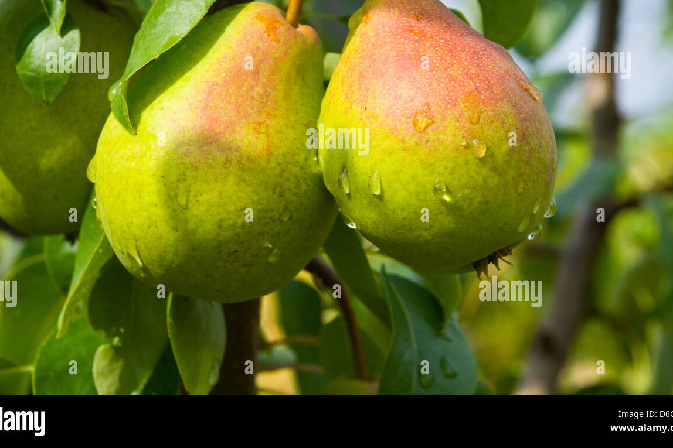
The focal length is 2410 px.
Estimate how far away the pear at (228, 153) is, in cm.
70.0
